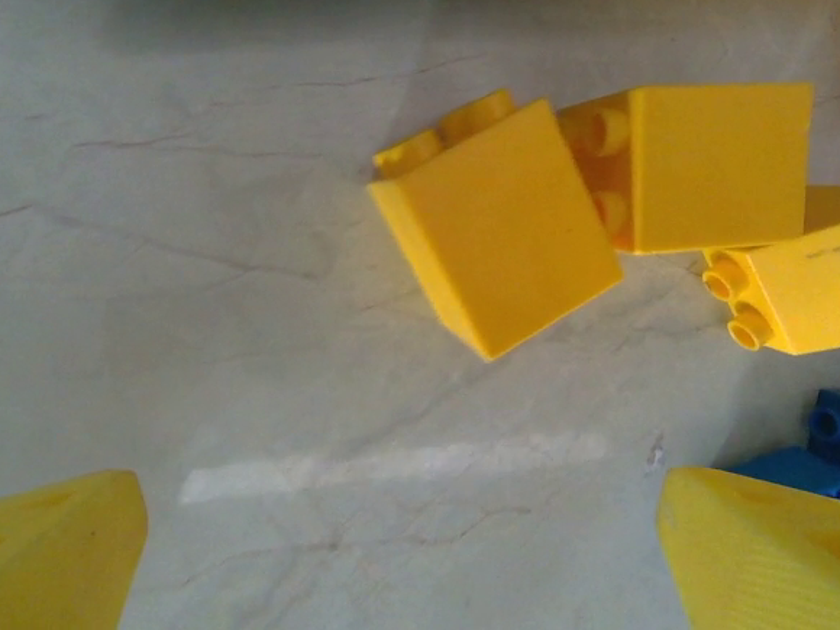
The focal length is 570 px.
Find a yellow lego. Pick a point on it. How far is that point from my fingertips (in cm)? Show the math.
Where the fingertips would meet: at (400, 499), depth ≈ 9.3 cm
Yellow lego: at (483, 199), depth ≈ 10.1 cm
Forward = object depth - fingertip depth = 10.1 - 9.3 = 0.8 cm
Right of the fingertips ≈ 1.5 cm
Down from the fingertips ≈ -5.0 cm
Straight-line distance = sqrt(forward^2 + right^2 + down^2) = sqrt(0.8^2 + 1.5^2 + (-5.0)^2) = 5.3 cm
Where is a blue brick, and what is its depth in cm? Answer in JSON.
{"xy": [791, 467], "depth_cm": 14.8}
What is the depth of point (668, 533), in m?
0.092
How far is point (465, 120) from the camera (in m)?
0.107
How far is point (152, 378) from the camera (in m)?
0.125
